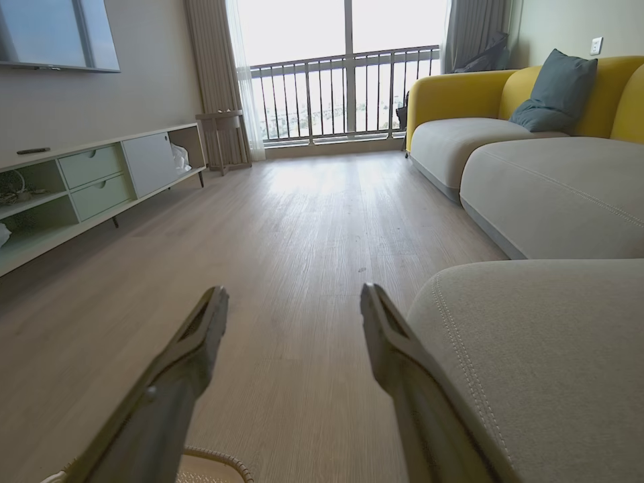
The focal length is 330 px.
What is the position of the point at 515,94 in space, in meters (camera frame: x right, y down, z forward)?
(1.121, -0.855, 2.006)

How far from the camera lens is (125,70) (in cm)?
201.3

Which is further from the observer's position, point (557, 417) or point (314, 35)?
point (314, 35)

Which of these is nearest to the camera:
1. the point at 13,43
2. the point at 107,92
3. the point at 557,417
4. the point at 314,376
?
the point at 557,417

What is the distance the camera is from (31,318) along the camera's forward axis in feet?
3.408

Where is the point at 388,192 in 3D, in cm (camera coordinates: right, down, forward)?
(38.8, -28.2, 198.3)

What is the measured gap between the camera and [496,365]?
332 mm

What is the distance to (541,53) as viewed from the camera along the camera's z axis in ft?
7.286

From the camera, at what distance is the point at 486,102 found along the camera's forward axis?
2258 mm

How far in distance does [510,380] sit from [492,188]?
1042mm

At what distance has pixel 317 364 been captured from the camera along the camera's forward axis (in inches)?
31.72

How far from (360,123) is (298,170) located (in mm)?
1011

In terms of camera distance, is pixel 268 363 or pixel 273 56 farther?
pixel 273 56

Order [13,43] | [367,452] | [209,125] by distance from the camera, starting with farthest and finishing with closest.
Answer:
[209,125] > [13,43] > [367,452]

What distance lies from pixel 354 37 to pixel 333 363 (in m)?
3.116

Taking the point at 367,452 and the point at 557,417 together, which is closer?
the point at 557,417

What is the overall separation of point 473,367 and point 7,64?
1.918 meters

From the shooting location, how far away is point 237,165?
310.4cm

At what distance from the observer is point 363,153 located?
311.9cm

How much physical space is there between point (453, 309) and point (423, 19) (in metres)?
3.318

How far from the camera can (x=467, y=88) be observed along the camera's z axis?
7.478ft

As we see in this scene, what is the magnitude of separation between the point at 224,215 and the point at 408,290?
1174 mm

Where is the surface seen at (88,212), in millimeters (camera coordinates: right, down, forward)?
(-1038, -126, 1381)
